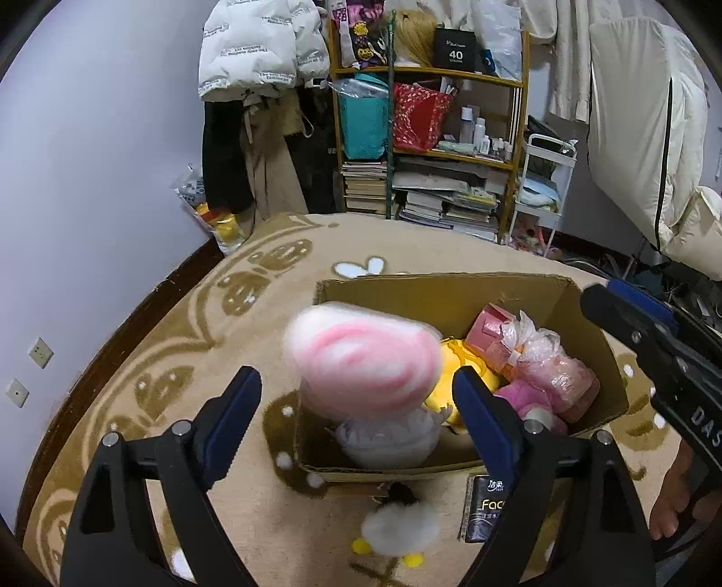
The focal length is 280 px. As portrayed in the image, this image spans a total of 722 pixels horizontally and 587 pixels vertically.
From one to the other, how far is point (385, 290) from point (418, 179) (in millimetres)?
936

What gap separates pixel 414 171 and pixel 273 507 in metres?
1.122

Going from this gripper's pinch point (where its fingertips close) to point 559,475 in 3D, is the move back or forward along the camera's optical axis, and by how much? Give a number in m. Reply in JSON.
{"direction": "back", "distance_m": 0.079}

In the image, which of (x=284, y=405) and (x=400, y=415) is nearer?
(x=400, y=415)

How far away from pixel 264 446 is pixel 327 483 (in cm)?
6.9

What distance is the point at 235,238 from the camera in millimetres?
1086

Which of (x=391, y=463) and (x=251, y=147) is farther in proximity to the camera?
(x=251, y=147)

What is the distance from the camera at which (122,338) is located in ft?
2.670

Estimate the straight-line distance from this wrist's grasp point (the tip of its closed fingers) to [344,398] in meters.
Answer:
0.016

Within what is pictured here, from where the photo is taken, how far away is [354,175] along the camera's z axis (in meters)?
1.011

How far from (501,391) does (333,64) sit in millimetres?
1066

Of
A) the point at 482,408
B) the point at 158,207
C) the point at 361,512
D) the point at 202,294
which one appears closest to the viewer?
the point at 482,408

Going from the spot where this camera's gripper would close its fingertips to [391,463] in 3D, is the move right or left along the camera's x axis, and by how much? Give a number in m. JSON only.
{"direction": "right", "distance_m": 0.020}

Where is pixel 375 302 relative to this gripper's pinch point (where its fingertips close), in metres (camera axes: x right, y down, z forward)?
(0.016, -0.028, 0.109)

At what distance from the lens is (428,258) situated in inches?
17.00

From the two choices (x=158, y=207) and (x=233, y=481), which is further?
(x=158, y=207)

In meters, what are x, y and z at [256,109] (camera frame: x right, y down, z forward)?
(-0.353, -0.654, 0.778)

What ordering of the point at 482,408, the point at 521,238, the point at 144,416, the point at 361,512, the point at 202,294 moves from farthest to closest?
the point at 521,238, the point at 202,294, the point at 144,416, the point at 361,512, the point at 482,408

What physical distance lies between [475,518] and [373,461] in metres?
0.132

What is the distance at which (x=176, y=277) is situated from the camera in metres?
1.052

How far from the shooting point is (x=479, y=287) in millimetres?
227

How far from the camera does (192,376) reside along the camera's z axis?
0.277m

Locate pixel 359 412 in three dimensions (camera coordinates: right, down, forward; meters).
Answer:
(0.001, 0.059, 0.131)

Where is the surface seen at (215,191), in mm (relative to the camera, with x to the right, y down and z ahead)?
(-538, -392, 905)

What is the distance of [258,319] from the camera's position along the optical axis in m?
0.336

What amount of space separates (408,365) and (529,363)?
13.9cm

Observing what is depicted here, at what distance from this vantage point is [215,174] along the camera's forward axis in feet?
2.820
